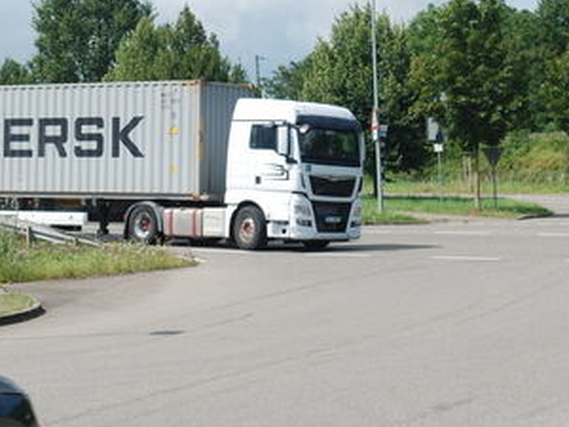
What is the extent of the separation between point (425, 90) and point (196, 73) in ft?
80.9

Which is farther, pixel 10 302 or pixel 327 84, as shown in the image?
pixel 327 84

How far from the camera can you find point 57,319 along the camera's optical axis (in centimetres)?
1553

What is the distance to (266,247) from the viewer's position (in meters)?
27.6

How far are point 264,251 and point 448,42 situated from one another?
2046cm

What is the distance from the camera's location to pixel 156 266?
75.3 ft

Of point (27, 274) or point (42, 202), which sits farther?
point (42, 202)

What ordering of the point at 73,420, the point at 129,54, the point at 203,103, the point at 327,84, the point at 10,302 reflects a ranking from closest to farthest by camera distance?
the point at 73,420
the point at 10,302
the point at 203,103
the point at 327,84
the point at 129,54

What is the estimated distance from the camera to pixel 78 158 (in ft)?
97.2

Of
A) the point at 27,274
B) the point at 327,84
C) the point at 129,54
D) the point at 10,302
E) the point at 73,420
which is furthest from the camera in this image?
the point at 129,54

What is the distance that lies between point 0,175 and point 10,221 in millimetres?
4050

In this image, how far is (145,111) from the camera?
28.7 meters

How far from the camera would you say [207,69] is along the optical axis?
227 feet

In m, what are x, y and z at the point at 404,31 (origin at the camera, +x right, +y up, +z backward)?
(5.69, 8.59, -57.16)

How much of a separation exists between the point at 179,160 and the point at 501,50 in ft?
67.5

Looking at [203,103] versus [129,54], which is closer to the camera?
[203,103]

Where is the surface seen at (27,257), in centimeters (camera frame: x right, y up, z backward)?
(-474, -80, -2258)

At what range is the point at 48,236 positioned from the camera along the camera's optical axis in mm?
25746

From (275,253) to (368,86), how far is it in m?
29.1

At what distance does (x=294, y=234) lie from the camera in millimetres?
25962

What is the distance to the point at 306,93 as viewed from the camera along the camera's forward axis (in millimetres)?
55470

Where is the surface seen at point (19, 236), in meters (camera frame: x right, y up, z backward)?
(-5.57, -0.48, -25.78)

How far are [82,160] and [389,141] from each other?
2474 centimetres
